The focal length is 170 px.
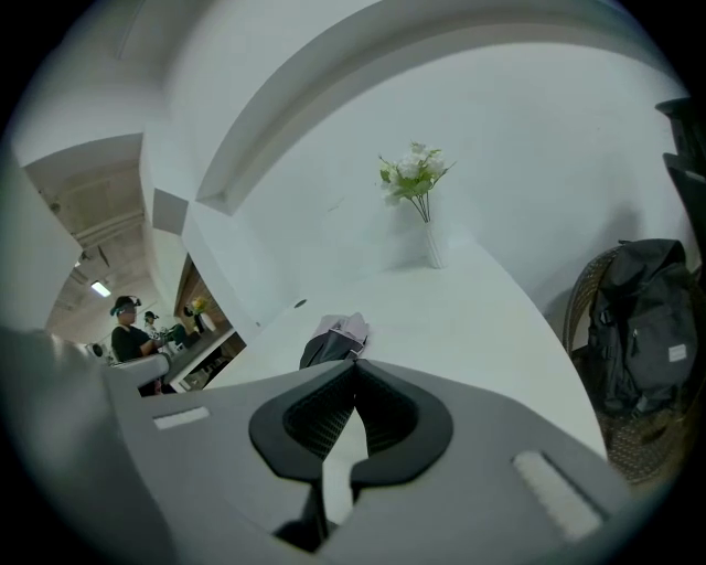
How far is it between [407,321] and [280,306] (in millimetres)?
812

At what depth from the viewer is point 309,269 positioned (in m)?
0.72

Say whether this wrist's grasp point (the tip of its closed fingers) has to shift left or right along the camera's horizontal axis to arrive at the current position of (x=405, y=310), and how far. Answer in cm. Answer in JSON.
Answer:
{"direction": "right", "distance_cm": 11.2}

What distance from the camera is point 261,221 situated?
70.3 cm

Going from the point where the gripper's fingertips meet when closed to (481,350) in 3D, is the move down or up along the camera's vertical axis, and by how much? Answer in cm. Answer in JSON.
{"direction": "down", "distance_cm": 3.6}

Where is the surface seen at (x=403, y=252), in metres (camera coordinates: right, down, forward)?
(0.160, -0.092, 0.533)

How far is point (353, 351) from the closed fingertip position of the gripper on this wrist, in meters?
0.15

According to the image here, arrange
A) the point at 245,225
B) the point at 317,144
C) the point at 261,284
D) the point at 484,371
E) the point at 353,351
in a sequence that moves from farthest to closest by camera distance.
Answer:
the point at 261,284 → the point at 245,225 → the point at 317,144 → the point at 353,351 → the point at 484,371

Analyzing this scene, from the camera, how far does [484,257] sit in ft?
1.13

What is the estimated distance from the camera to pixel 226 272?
2.330 feet

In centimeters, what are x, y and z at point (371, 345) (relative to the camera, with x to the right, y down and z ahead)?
(3.0, 11.9, 28.6)

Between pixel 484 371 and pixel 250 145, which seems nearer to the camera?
pixel 484 371

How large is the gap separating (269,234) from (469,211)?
0.79 m

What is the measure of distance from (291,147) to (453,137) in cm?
53.7

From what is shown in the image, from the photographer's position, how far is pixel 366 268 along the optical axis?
0.61 metres

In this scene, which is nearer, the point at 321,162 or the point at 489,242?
the point at 489,242

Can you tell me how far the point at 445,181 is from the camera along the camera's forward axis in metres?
0.39

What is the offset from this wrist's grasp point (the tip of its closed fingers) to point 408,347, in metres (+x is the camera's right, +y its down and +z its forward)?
(0.092, 0.052, 0.136)

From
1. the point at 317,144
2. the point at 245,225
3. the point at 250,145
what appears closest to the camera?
the point at 317,144

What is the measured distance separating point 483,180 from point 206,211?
1.17 metres

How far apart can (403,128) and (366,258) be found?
430 millimetres

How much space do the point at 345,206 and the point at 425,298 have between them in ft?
1.29

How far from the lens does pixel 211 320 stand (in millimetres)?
1358

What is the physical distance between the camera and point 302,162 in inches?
20.13

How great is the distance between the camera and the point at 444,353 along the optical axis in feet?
0.65

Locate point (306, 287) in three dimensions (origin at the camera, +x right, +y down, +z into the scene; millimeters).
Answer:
(-233, 36, 777)

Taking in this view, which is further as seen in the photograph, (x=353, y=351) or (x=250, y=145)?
(x=250, y=145)
